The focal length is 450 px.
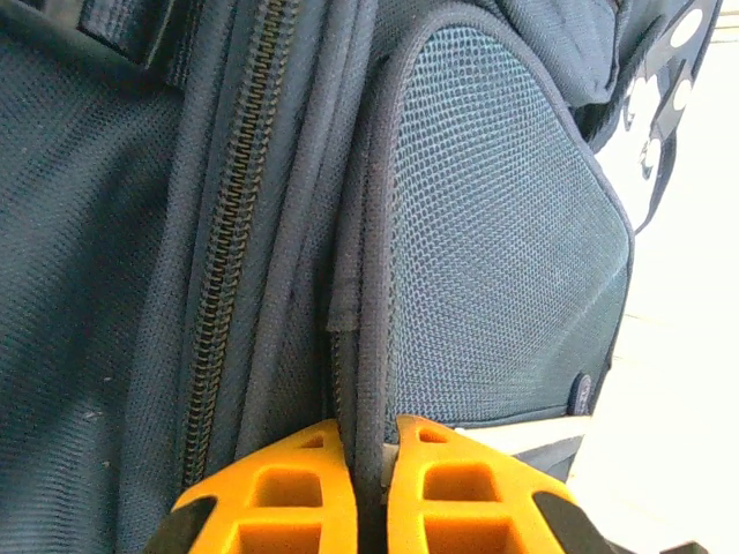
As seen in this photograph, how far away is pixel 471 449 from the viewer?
75mm

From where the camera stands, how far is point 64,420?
96 millimetres

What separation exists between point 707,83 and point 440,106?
847 millimetres

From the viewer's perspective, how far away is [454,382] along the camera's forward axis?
0.119m

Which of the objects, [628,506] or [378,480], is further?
[628,506]

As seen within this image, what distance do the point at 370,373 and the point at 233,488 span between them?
27 millimetres

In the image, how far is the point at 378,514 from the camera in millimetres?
72

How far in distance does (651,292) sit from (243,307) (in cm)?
81.4

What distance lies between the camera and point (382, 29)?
81mm

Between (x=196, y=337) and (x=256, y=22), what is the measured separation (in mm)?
54

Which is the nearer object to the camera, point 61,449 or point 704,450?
point 61,449

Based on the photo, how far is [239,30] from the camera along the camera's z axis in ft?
0.237

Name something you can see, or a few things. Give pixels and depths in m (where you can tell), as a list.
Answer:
- mesh side pocket [495, 232]
- zipper [231, 266]: 0.078 m

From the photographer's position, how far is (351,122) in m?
0.076

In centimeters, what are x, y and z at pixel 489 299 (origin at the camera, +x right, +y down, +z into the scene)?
(3.3, 0.7, 12.1)

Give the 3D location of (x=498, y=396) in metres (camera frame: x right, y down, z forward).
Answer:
(0.042, 0.039, 0.141)

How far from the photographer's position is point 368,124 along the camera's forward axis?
0.077 meters

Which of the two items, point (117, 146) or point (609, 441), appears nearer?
point (117, 146)
